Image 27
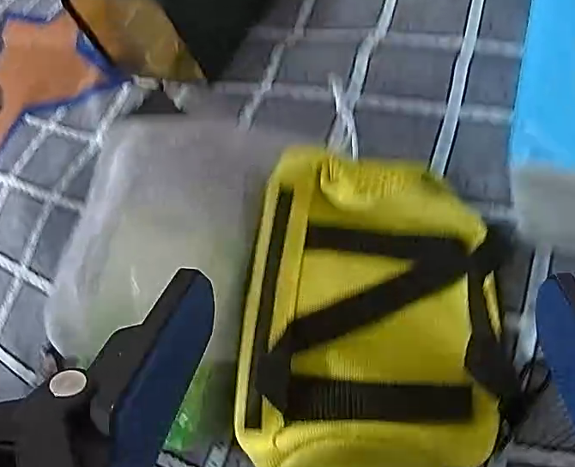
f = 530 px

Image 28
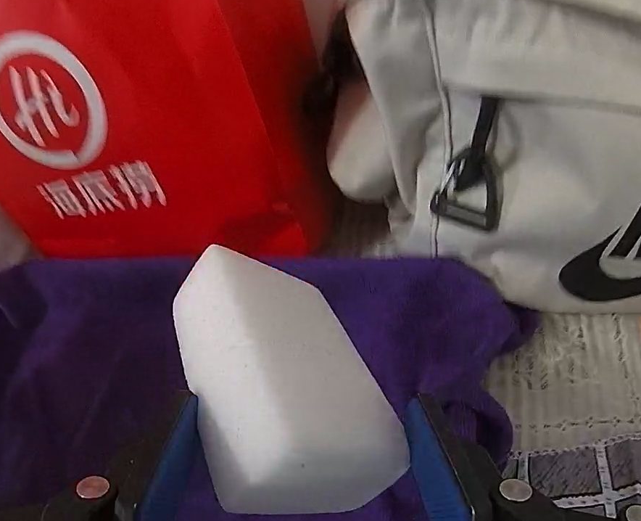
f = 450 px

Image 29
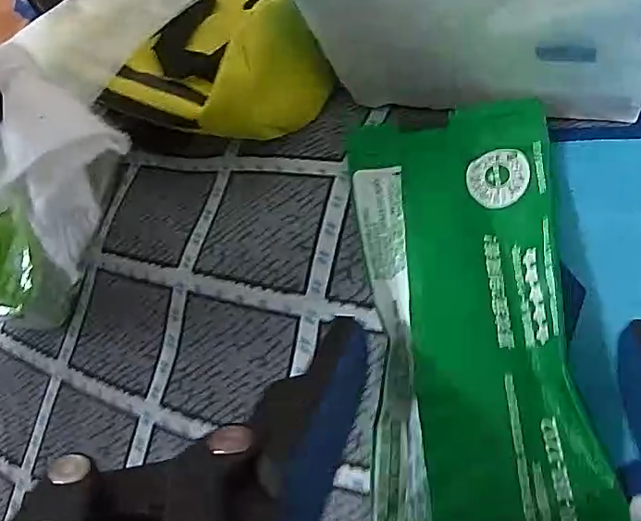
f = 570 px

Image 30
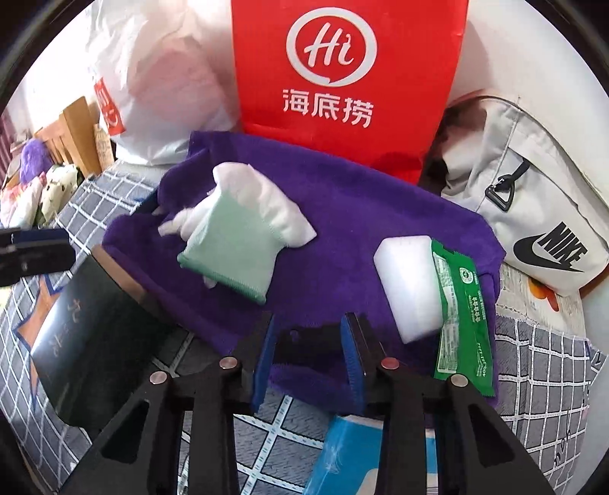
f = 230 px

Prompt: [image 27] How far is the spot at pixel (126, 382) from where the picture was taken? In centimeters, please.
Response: About 8.0 cm

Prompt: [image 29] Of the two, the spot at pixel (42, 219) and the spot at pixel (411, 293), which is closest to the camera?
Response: The spot at pixel (411, 293)

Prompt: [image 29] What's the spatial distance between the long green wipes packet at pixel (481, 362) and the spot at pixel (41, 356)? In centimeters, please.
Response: About 14.7 cm

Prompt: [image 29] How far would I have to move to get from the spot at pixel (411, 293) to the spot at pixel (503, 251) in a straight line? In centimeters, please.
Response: About 2.4 cm

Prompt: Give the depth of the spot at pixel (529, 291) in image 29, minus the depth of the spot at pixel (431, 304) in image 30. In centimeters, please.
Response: -2.3 cm

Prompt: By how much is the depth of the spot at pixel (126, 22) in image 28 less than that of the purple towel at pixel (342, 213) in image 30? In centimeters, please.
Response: 7.1 cm

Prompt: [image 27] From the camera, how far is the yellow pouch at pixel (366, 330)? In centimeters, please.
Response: About 14.7 cm

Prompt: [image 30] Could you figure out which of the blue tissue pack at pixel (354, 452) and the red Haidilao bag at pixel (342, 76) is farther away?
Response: The red Haidilao bag

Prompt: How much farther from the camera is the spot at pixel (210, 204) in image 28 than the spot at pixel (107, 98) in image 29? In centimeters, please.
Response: 6.0 cm

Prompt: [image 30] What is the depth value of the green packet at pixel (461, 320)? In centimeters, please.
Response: About 13.2 cm

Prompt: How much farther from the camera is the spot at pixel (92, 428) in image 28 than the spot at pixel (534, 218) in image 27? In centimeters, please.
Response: 9.0 cm

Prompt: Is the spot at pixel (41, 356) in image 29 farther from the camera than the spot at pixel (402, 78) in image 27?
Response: No

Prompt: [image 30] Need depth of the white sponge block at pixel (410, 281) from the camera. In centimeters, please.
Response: About 16.0 cm

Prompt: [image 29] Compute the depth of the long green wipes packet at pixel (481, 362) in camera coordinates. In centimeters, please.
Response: About 12.1 cm

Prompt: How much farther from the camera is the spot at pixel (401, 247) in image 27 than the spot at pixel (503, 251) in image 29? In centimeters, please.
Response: 2.5 cm

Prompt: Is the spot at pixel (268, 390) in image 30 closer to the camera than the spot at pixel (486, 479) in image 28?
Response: No

